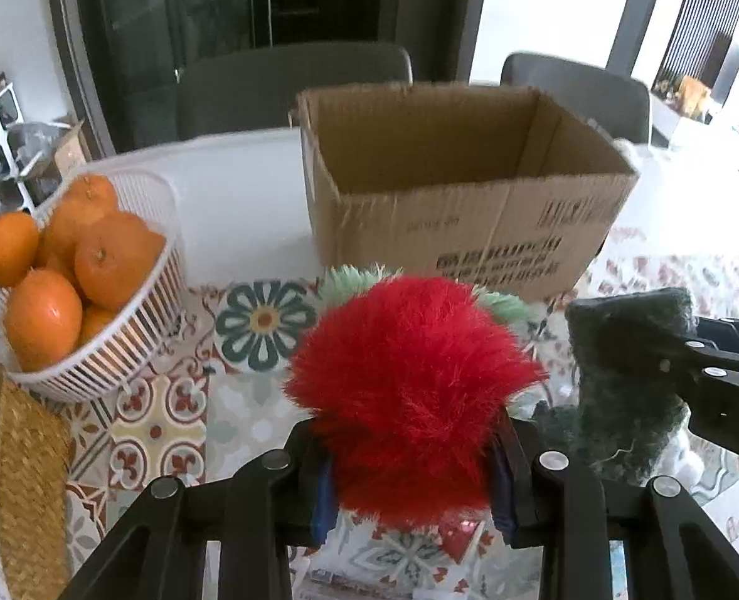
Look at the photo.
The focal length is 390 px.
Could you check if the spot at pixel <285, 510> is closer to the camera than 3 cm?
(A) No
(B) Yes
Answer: (A) No
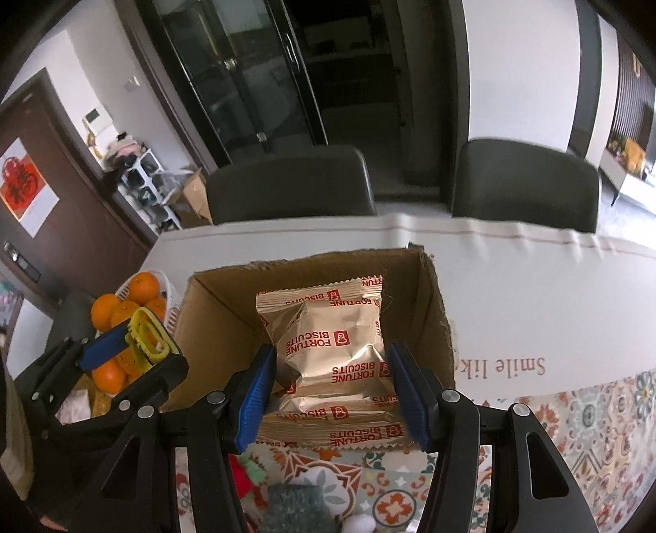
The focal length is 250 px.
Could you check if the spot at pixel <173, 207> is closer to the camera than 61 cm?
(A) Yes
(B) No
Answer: (B) No
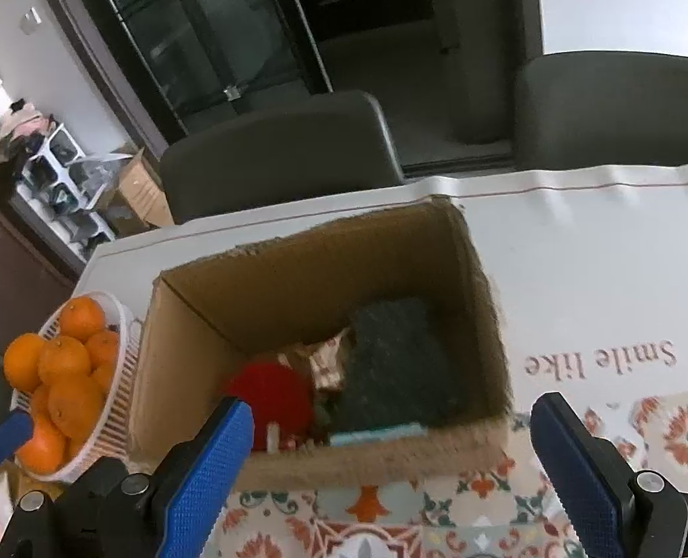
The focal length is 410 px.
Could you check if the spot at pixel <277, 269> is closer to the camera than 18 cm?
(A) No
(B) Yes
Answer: (A) No
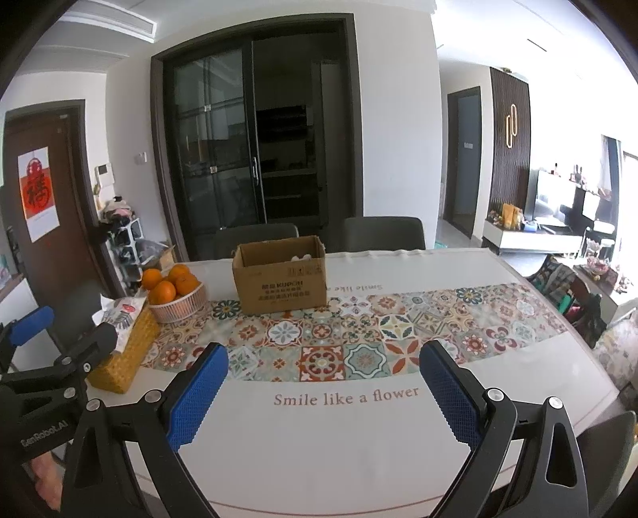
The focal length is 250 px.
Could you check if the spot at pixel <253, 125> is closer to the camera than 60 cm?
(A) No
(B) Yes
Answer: (A) No
